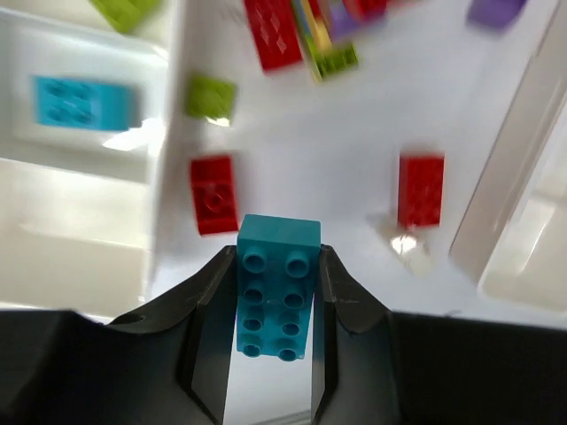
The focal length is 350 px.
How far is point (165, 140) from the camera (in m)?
0.206
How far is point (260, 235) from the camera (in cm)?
12.9
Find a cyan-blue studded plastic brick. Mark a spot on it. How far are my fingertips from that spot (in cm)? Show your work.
Where the fingertips would meet: pixel (269, 254), depth ≈ 14.9 cm
Cyan-blue studded plastic brick: pixel (75, 104), depth ≈ 23.0 cm
Forward = object depth - fingertip depth = 23.0 - 14.9 = 8.1 cm
Right of the fingertips ≈ -13.3 cm
Down from the fingertips ≈ -9.1 cm
Total distance = √(forward² + right² + down²) = √(8.1² + (-13.3)² + (-9.1)²) = 18.0 cm
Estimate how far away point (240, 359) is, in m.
0.067
